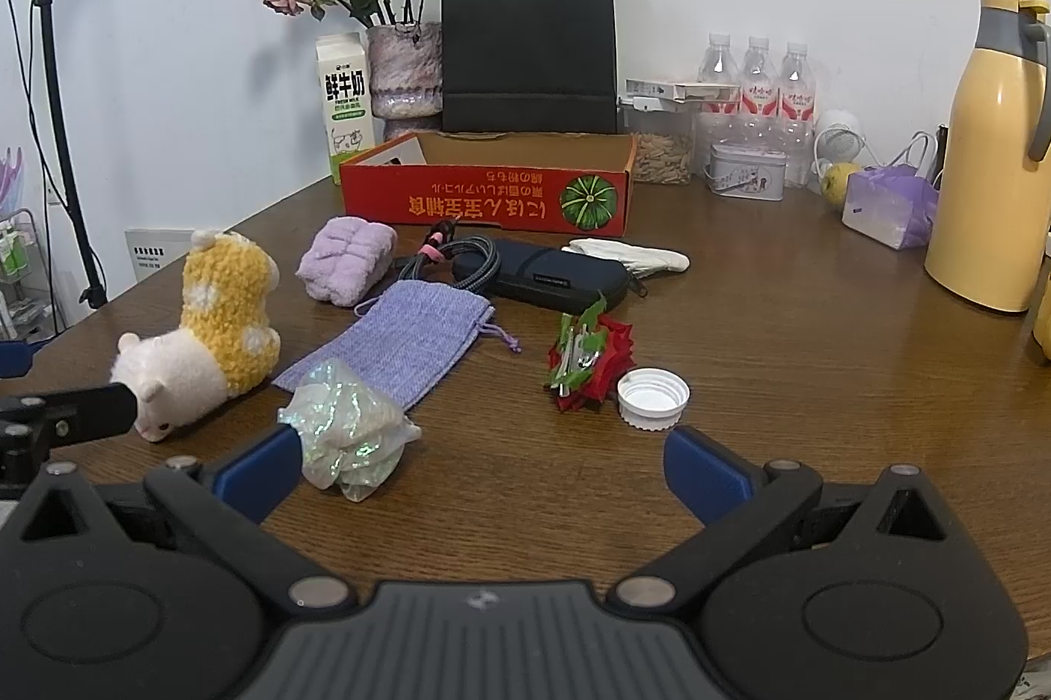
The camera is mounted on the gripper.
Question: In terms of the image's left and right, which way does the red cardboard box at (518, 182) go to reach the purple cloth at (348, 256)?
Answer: Left.

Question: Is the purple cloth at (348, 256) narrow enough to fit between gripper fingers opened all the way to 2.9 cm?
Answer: No.

